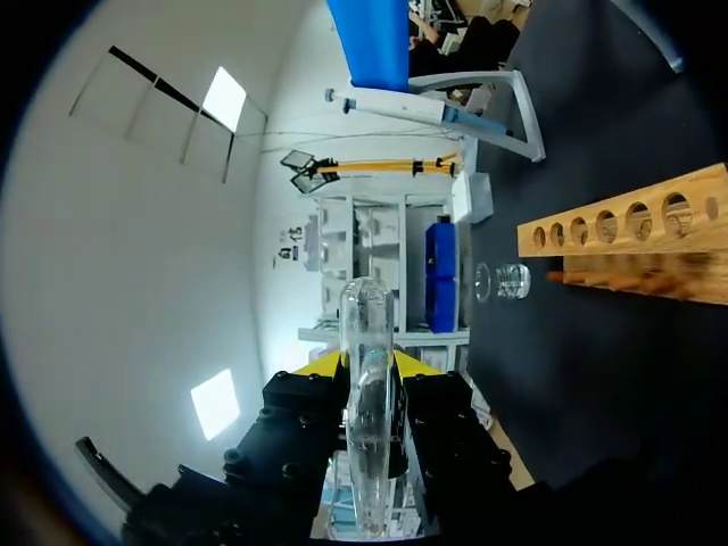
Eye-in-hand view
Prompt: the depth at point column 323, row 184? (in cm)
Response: 218.4 centimetres from the camera.

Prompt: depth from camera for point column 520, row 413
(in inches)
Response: It's about 11.5 inches away.

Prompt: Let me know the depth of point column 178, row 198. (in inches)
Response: Point column 178, row 198 sits about 55.9 inches away.

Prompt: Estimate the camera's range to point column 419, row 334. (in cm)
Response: 181.3 centimetres from the camera.

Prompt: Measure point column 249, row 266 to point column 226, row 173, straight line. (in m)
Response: approx 1.090 metres

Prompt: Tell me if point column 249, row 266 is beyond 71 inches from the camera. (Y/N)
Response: Y

